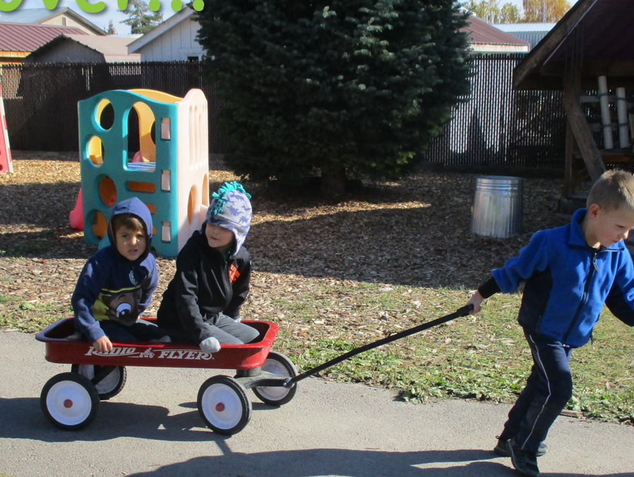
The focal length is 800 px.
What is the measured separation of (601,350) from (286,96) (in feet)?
21.2

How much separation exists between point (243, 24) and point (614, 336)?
7.04m

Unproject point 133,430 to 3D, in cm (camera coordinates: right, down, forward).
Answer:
(-105, 109, 450)

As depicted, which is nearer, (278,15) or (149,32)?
(278,15)

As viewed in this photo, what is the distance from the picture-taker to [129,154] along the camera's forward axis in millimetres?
18245

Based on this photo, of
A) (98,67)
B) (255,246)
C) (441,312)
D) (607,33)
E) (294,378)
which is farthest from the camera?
(98,67)

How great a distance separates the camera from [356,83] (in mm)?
10810

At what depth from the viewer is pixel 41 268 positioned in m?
8.58

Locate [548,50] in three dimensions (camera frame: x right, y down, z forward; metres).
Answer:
(3.18, -2.57, 11.23)

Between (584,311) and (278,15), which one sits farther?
(278,15)

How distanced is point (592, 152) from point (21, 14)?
51.2 m

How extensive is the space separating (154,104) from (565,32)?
18.3ft

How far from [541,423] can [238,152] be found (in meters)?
8.94

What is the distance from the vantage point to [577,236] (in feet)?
12.4

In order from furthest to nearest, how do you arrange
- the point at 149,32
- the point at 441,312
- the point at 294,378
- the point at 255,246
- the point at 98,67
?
1. the point at 149,32
2. the point at 98,67
3. the point at 255,246
4. the point at 441,312
5. the point at 294,378

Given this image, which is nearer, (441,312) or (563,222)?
(441,312)

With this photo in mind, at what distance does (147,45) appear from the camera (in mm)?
31841

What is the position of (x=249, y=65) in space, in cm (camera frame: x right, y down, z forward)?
(-91, -233, 1093)

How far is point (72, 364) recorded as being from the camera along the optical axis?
4.63 metres

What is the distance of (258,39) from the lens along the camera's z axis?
35.7ft

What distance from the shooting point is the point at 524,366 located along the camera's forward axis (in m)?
5.55

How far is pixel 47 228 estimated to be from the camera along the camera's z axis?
35.5ft

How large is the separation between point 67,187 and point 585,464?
483 inches
